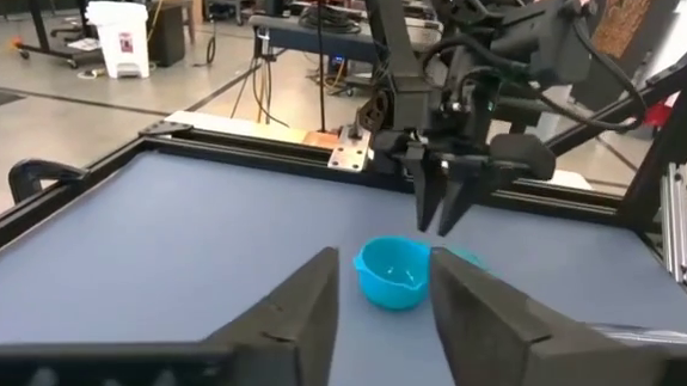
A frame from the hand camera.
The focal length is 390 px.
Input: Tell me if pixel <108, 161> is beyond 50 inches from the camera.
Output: no
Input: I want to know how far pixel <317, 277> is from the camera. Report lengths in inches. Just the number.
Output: 3.3
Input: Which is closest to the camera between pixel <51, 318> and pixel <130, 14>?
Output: pixel <51, 318>
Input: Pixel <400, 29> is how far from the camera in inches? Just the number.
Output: 20.3
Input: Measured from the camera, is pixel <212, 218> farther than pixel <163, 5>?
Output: no
